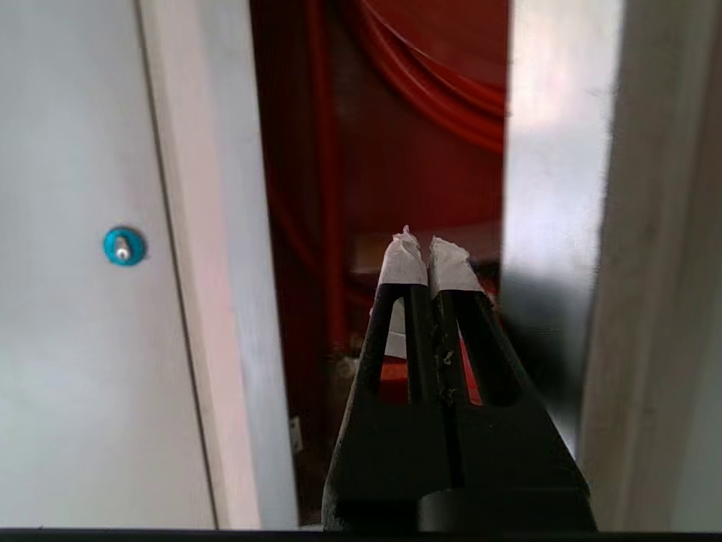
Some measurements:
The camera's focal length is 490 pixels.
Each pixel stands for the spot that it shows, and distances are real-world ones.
**Can you estimate how far the spot at pixel (289, 506) is from the spot at pixel (365, 104)?**
around 16.8 inches

**What's the range from the camera to the spot at pixel (182, 449)?**
around 28.4 inches

**Camera-to-spot at pixel (71, 195) range?**
around 24.1 inches

**Estimate the real-world distance between the spot at pixel (182, 449) and the spot at pixel (96, 25).**
around 21.8 inches

**What's the z-distance of the spot at pixel (446, 120) from the camera?**
around 20.1 inches

**Estimate depth: the spot at pixel (365, 104).**
around 21.4 inches

**Estimate the distance that separates the spot at pixel (71, 195) and the spot at pixel (446, 120).**
around 17.9 inches

